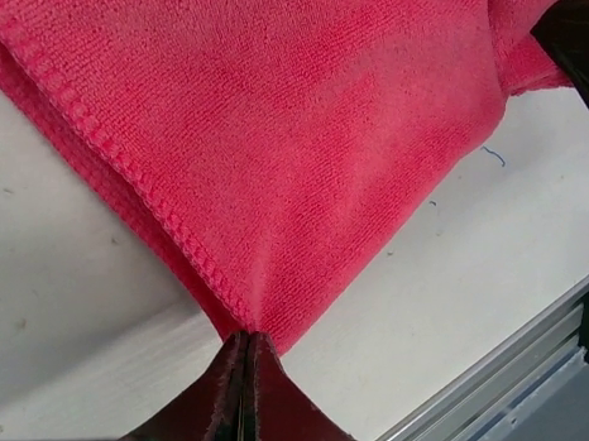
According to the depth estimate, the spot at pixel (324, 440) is 2.8 inches from the camera.
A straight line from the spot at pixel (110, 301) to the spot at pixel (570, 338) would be 13.9 inches long.
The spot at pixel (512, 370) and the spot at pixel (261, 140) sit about 10.8 inches from each other.
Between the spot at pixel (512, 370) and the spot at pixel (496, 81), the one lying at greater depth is the spot at pixel (512, 370).
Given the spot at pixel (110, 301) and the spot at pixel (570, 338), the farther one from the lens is the spot at pixel (570, 338).
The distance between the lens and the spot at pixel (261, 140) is 6.2 inches.
